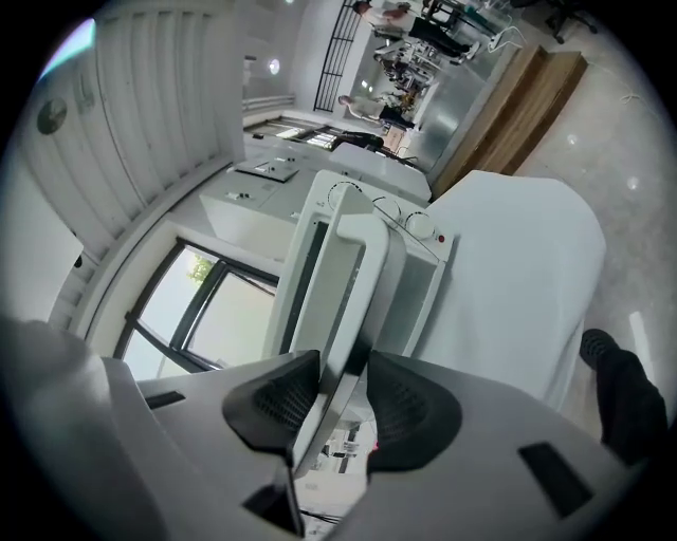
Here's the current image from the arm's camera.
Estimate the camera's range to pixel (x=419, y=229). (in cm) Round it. 23 cm
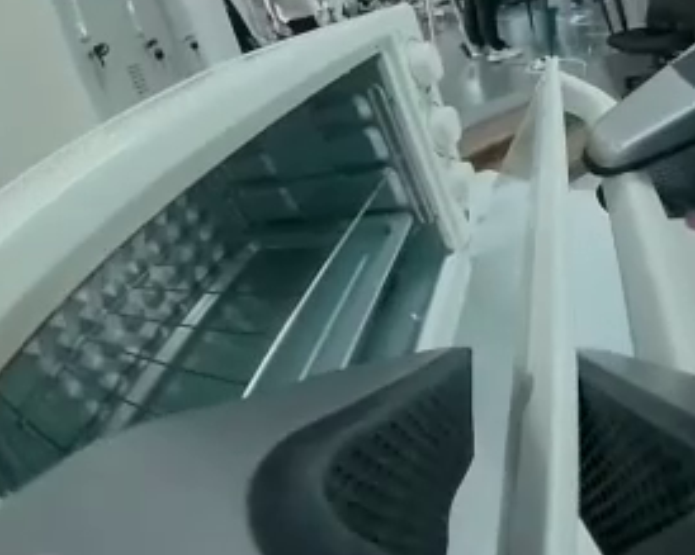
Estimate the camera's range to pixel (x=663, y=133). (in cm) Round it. 11 cm
